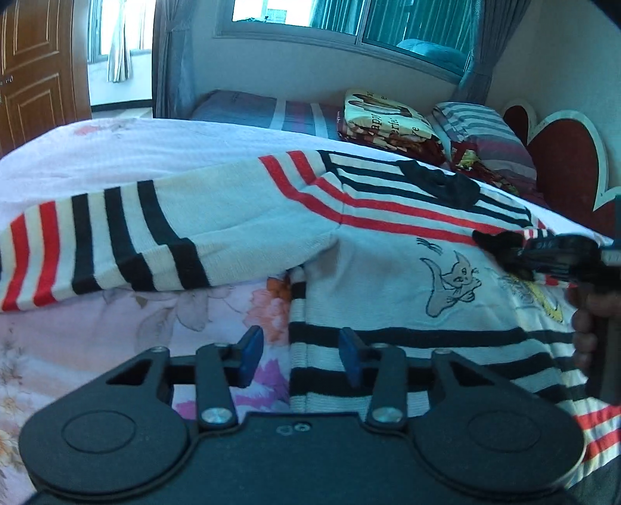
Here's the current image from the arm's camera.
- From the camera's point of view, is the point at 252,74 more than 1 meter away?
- Yes
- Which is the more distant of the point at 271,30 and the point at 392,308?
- The point at 271,30
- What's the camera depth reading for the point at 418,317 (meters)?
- 0.21 meters
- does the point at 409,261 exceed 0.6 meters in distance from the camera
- No
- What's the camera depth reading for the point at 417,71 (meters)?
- 1.44 meters
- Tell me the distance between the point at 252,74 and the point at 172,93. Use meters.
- 0.49 meters
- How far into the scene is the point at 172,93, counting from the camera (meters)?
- 1.34 meters
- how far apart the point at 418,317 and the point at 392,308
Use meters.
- 0.02 meters
